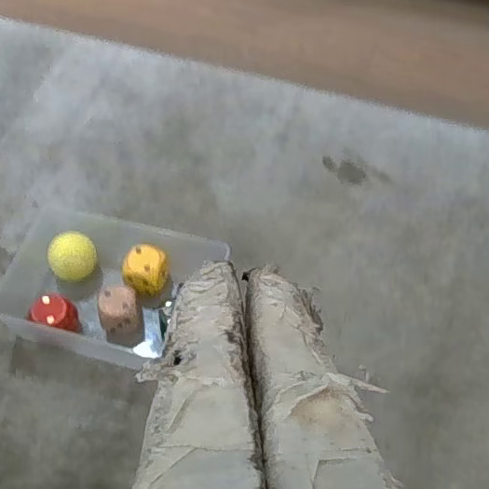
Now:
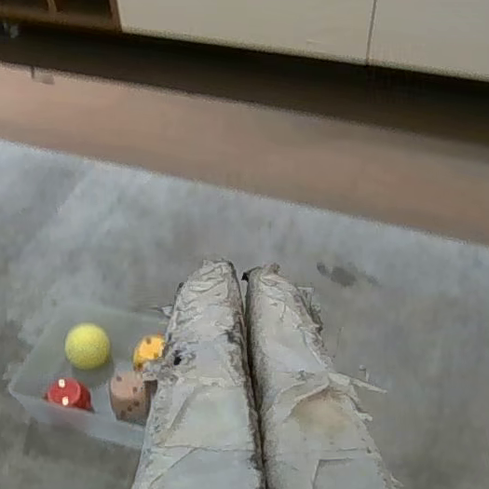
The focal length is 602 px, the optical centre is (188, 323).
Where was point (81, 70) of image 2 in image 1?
out of view
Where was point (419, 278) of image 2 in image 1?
[435, 175]
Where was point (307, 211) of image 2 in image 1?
[314, 95]
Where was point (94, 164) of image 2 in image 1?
[73, 39]
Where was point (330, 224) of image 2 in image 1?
[338, 110]
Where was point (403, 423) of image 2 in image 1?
[411, 338]
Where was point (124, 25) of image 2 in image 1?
out of view
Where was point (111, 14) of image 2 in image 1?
out of view
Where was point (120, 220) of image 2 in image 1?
[104, 107]
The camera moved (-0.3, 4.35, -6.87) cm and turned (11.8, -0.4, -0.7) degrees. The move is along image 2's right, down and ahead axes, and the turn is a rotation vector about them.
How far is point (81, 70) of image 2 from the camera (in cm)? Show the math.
Match in image 1: out of view, so can't triangulate
Depth by eye ~ 152.8 cm
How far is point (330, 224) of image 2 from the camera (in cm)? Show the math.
Match in image 1: (338, 110)
Lens distortion: small
Without the rotation = (338, 110) rotated by (-11.8, 0.4, 0.7) degrees = (337, 243)
Parallax in y = 243 - 224 = 19 px
Pixels from centre = 243 - 323 = -80 px
Depth = (focal length * move down - pixels from centre * move ahead) / parallax = (602 * 4.35 - (-80) * (-6.87)) / 19 = (2618.7 - 549.6) / 19 = 2069.1 / 19 = 108.9 cm
